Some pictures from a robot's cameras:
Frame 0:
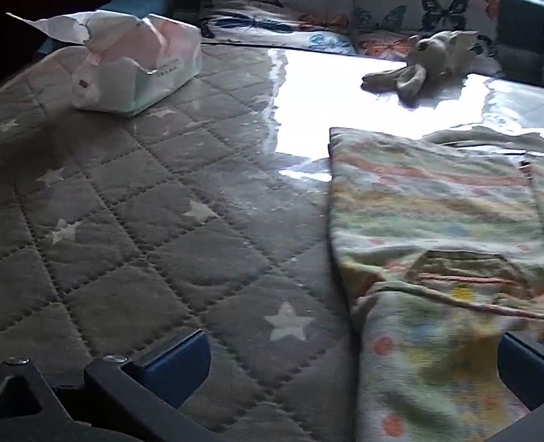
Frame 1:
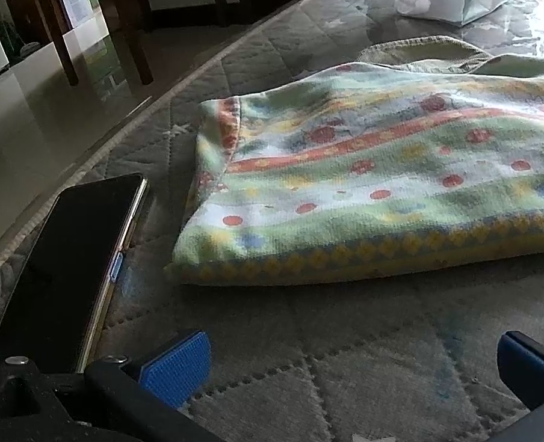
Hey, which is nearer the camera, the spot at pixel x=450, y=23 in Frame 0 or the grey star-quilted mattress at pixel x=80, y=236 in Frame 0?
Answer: The grey star-quilted mattress at pixel x=80, y=236 in Frame 0, it seems.
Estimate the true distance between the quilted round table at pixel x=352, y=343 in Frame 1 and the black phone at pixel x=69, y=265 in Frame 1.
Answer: About 16.4 centimeters, straight-line.
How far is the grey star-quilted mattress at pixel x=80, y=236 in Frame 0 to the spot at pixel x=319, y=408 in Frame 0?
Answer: approx 16.9 centimeters
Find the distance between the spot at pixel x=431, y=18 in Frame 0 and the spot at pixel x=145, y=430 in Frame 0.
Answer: Somewhere around 175.5 centimeters.
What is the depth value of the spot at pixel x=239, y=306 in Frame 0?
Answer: Estimated at 21.4 centimeters.
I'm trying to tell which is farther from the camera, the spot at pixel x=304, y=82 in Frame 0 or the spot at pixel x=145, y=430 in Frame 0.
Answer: It would be the spot at pixel x=304, y=82 in Frame 0.
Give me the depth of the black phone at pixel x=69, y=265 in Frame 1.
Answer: Its depth is about 23.8 centimeters.
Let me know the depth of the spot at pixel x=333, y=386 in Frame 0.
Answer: Its depth is about 17.9 centimeters.
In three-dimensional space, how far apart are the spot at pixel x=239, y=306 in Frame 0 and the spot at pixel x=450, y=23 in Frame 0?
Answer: approx 167.3 centimeters
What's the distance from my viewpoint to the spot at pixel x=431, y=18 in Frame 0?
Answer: Depth: 150.3 centimeters.
